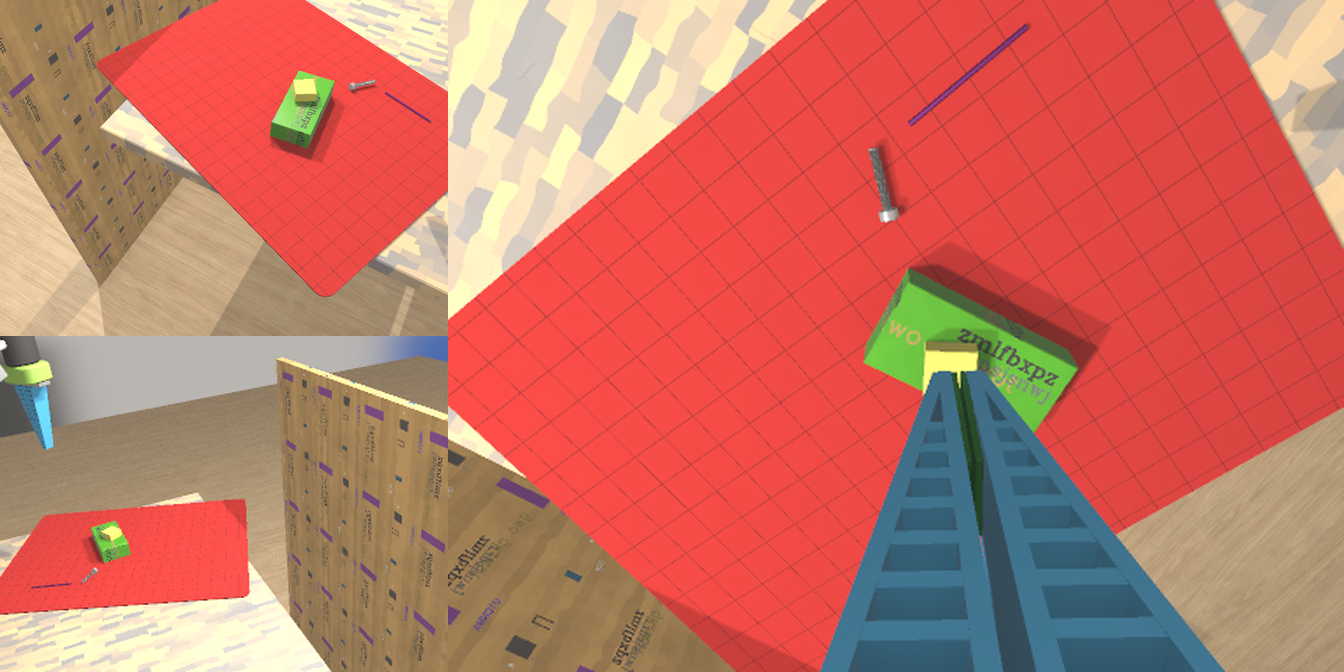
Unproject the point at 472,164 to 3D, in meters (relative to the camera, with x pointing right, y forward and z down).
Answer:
(-0.252, 0.416, -0.102)

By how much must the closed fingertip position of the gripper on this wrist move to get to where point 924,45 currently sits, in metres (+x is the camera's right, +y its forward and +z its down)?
(0.002, 0.233, -0.176)

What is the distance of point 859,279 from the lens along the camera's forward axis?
1.436 ft

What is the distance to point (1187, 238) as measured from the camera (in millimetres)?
427

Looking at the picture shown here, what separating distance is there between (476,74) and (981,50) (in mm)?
287

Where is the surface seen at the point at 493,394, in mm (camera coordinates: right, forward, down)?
(-270, 469, 39)

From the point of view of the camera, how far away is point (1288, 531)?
1.645 m

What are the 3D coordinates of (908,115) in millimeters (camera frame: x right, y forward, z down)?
(7, 402, -127)

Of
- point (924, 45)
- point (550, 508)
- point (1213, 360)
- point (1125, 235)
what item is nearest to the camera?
point (924, 45)

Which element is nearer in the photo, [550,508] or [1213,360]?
[1213,360]

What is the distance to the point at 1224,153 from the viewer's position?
0.408 metres

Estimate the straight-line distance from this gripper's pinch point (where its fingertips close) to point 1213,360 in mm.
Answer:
358

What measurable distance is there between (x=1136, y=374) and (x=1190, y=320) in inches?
1.87

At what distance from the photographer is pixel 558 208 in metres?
0.426

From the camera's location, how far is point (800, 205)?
421 mm

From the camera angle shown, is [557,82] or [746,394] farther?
[746,394]

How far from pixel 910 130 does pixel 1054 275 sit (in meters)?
0.126

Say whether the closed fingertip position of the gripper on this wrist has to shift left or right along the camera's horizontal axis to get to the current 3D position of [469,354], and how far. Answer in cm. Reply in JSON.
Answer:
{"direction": "left", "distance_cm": 29.4}

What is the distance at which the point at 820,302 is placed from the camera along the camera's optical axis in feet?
1.455

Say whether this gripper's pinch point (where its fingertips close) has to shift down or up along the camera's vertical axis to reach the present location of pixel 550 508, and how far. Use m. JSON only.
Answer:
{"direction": "down", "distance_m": 0.187}

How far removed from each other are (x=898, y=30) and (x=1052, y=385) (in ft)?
0.740

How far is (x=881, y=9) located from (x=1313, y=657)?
2.033 metres

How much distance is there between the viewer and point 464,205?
425 millimetres

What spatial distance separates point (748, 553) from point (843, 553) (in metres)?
0.070

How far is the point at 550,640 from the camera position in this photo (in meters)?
0.687

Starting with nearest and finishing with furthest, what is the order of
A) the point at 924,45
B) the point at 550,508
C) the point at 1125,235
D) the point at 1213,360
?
the point at 924,45 → the point at 1125,235 → the point at 1213,360 → the point at 550,508
